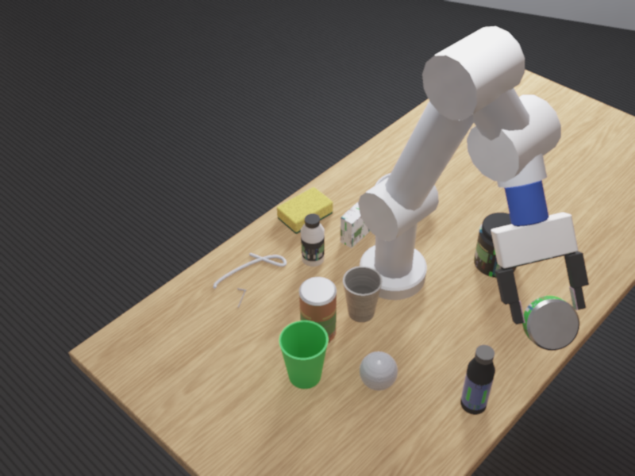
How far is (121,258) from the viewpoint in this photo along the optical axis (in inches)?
103.42

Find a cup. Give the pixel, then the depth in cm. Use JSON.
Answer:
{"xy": [304, 346], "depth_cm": 138.2}

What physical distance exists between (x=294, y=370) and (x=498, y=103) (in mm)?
552

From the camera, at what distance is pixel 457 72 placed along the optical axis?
1069 millimetres

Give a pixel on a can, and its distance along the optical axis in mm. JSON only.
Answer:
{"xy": [319, 304], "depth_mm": 1353}

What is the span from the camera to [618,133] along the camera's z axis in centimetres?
187.6

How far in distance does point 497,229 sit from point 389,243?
25.2cm

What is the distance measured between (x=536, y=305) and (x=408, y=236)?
284 mm

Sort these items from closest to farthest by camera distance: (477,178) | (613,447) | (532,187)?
(532,187) → (477,178) → (613,447)

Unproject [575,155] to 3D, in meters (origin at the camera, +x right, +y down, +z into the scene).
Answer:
(0.600, -0.193, 1.821)

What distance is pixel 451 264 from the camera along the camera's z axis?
157.9cm

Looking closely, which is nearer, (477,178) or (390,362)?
(390,362)

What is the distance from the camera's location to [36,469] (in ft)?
6.820

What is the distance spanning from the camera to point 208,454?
1284mm

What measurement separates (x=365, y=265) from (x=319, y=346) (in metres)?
0.234

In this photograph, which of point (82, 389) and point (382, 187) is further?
point (82, 389)

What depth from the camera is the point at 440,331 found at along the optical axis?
1.459 metres

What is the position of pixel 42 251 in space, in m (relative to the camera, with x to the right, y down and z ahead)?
(-0.934, 0.044, 2.655)

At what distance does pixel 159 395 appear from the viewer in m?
1.366
